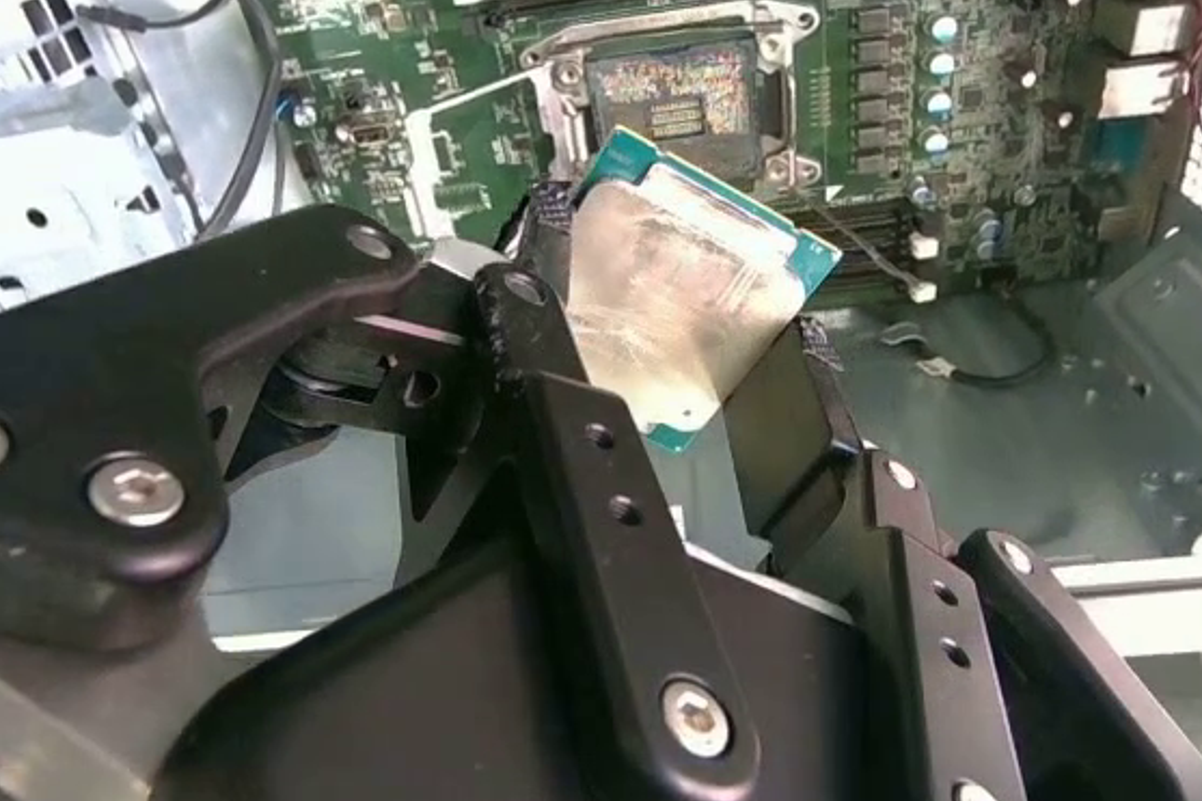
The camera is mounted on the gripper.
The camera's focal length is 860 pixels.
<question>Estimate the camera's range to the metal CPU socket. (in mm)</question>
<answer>303 millimeters</answer>
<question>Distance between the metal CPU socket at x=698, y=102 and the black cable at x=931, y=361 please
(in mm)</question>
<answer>130 millimeters</answer>
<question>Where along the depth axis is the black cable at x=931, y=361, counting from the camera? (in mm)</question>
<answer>323 millimeters</answer>
